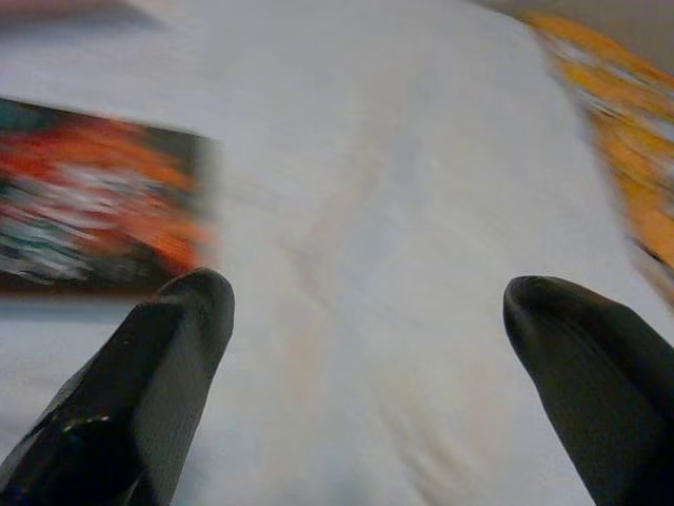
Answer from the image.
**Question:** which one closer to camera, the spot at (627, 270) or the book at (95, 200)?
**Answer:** The book at (95, 200).

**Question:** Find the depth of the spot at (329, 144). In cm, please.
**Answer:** About 34.0 centimeters.

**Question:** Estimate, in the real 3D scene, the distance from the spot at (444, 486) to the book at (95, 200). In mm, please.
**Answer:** It's about 229 millimeters.

